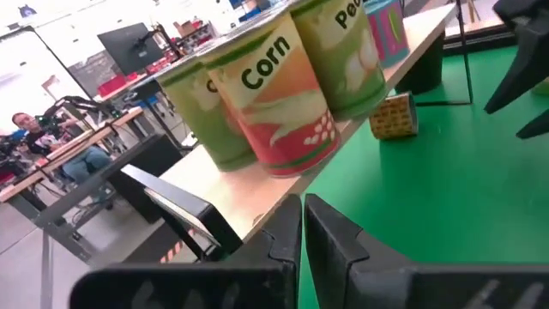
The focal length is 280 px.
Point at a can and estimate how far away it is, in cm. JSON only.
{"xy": [258, 65], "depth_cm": 15.2}
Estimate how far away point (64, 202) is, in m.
2.273
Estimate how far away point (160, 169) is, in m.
2.371
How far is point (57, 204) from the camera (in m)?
2.263
